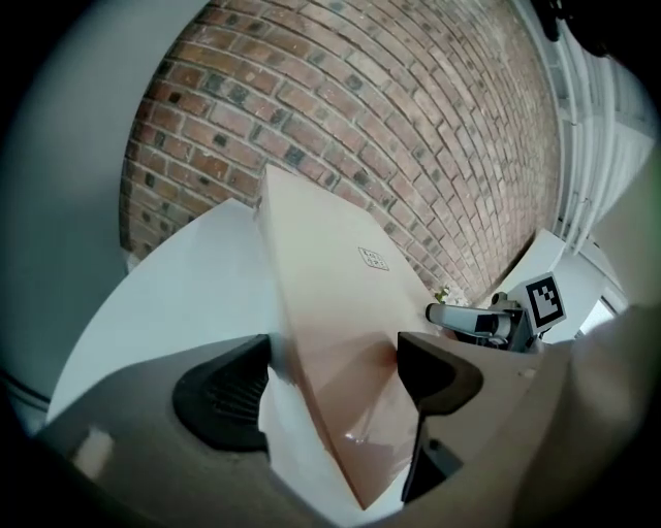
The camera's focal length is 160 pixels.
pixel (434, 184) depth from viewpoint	42.1 cm
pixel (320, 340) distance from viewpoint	8.1 cm
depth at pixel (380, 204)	43.7 cm
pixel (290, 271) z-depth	10.0 cm
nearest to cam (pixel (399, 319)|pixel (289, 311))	pixel (289, 311)
